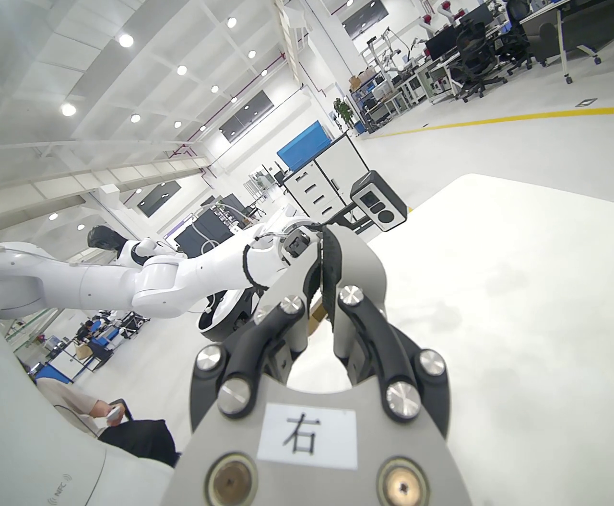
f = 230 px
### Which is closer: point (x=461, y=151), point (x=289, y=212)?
point (x=289, y=212)

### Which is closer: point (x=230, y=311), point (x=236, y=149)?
point (x=230, y=311)

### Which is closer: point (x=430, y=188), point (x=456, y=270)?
point (x=456, y=270)

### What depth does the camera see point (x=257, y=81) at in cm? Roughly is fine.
548

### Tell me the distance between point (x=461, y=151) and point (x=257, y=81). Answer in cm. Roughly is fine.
521

